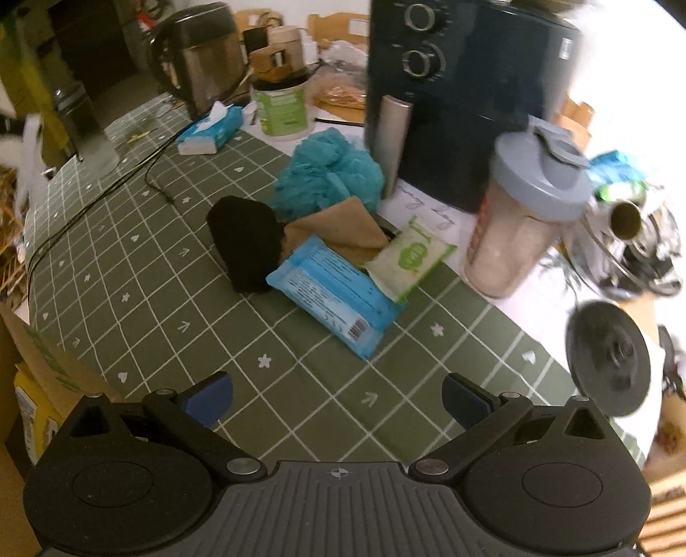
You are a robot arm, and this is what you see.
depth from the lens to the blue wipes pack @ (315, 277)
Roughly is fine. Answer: 31cm
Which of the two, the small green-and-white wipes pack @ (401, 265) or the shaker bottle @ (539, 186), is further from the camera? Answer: the small green-and-white wipes pack
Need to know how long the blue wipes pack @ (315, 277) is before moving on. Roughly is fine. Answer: 12cm
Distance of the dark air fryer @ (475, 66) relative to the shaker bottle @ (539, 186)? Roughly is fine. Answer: 15cm
